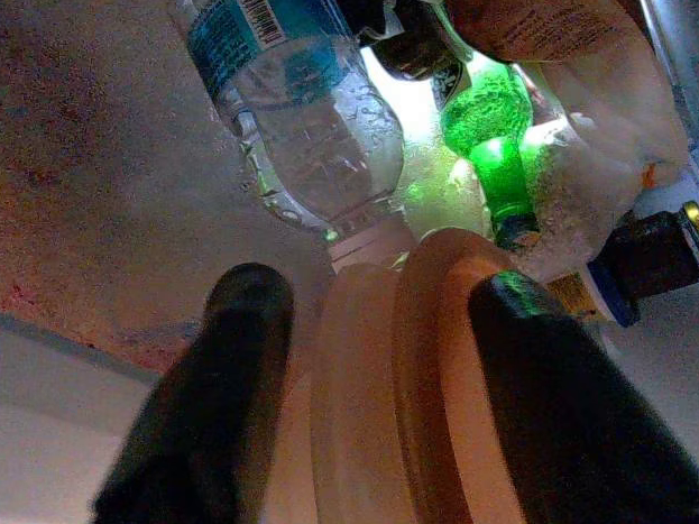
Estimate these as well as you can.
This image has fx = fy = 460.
Determine whether the green bottle at <488, 131> or the orange container at <402, 377> is closer to the camera.

The orange container

Determine whether the spot at <535, 265> or the spot at <426, 23> is closer to the camera.

The spot at <426, 23>

Determine whether the spot at <570, 46> or the spot at <402, 343> is closer to the camera.

The spot at <402, 343>

Determine whether the spot at <419, 292> or the spot at <665, 167> is closer to the camera.

The spot at <419, 292>

Tell me how far into the scene the spot at <643, 148> sits, measured from the camera. In centimeters, please.

30.8 cm

Say how far the orange container at <402, 377> is from the green bottle at <488, 131>. In centimeters, please.

26.3 cm

What's the as-the-crow-flies distance from the spot at <419, 292> to the spot at <570, 46> (centimeters)?

22.1 cm

